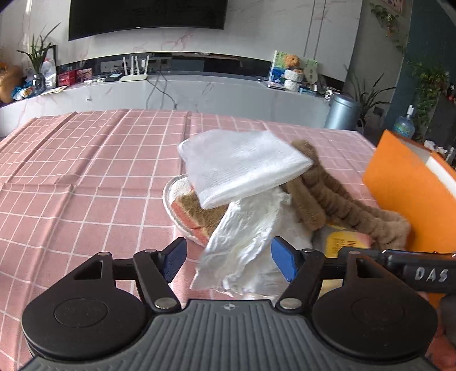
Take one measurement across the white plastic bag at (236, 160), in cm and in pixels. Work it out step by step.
Physical size ≈ 9.0 cm
Opposite edges: (188, 177), (287, 144)
Size in the image = √((287 − 188)² + (177 − 144)²) = 104 px
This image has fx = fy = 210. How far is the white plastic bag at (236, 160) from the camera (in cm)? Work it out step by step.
Distance from the camera = focal length × physical size / size in the image = 210 × 9.0 / 104 = 18.2 cm
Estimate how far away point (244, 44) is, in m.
1.326
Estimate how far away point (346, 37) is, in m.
1.276
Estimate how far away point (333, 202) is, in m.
0.241
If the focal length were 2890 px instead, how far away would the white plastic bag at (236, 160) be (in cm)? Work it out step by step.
Distance from the camera = focal length × physical size / size in the image = 2890 × 9.0 / 104 = 250.1 cm
